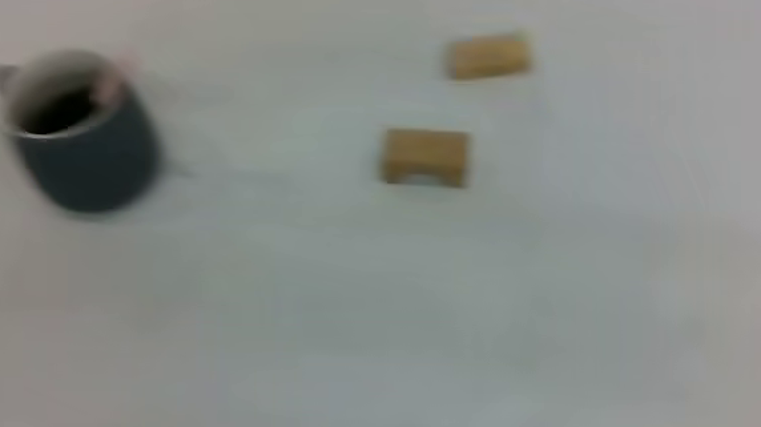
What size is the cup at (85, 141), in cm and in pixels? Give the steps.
Physical span ≈ 11.2 cm
Endpoints: (43, 57), (118, 208)
Span in pixels = √((118 - 43)² + (208 - 57)²) = 169 px
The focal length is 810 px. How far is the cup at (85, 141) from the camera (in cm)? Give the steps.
Depth = focal length × physical span / span in pixels = 810 × 11.2 / 169 = 53.7 cm
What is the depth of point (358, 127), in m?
0.616
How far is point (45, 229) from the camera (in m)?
0.579
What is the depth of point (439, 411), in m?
0.508
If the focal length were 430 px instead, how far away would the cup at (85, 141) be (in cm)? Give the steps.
Depth = focal length × physical span / span in pixels = 430 × 11.2 / 169 = 28.5 cm
